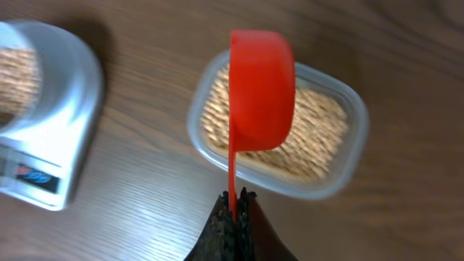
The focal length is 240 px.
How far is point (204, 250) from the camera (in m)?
0.062
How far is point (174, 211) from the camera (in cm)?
30.0
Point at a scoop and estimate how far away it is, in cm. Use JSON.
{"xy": [262, 69], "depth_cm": 9.3}
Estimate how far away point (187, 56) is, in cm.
30.0
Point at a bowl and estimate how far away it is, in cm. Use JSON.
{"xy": [324, 84], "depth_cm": 22.8}
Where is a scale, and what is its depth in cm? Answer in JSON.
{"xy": [44, 147], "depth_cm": 28.8}
